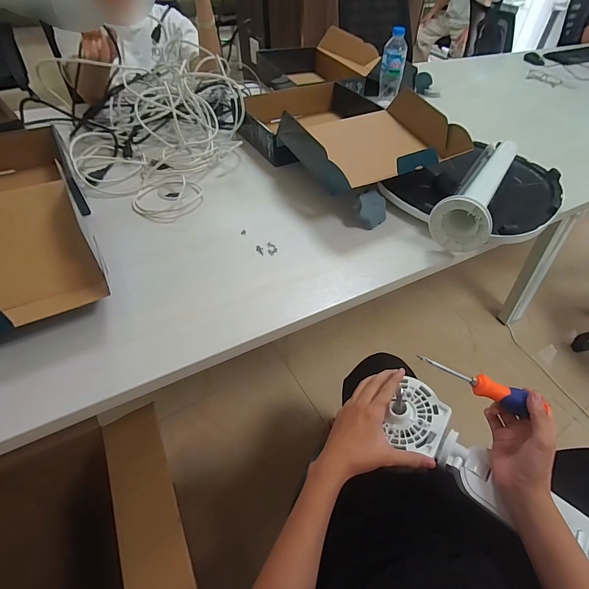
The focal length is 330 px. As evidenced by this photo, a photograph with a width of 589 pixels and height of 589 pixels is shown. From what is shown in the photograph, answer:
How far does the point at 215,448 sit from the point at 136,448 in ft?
1.692

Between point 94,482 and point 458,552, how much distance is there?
0.758 metres

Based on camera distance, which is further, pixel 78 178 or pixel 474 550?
pixel 78 178

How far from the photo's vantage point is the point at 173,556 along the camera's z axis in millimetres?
520

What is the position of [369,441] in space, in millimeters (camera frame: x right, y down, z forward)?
(100, 193, 419)

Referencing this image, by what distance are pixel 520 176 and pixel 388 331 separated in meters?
0.852

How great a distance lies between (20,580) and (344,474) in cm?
60.1

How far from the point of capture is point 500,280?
1.413 m

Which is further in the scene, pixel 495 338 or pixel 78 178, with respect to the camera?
pixel 495 338

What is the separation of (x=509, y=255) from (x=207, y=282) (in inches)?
52.01

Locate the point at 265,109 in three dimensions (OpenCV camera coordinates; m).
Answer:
(-0.078, -0.542, 1.034)

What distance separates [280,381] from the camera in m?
1.290

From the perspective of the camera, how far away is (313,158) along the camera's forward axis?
29.13 inches

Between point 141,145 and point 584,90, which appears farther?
point 584,90

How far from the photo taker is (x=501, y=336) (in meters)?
1.424

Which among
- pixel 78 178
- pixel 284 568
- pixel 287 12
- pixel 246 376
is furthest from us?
pixel 287 12

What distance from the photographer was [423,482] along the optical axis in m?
0.454

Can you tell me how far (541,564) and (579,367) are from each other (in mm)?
1379

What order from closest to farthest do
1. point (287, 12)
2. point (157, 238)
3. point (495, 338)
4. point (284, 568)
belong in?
point (284, 568)
point (157, 238)
point (495, 338)
point (287, 12)

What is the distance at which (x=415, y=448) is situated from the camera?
16.63 inches

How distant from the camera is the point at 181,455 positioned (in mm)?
1061

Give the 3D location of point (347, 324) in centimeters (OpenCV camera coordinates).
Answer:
(24.6, 14.2, 147.4)

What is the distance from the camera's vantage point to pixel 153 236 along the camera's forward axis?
65.7 centimetres
